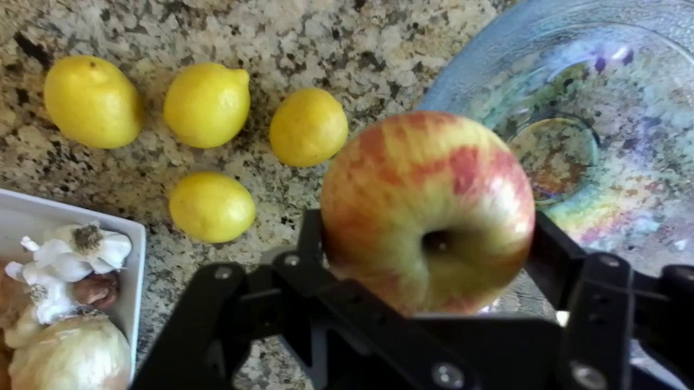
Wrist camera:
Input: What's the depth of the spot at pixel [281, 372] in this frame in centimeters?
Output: 44.9 cm
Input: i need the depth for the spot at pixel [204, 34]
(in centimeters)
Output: 31.4 cm
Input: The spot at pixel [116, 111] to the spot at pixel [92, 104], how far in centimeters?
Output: 1.6 cm
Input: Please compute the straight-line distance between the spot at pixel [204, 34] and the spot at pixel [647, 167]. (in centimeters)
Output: 39.1 cm
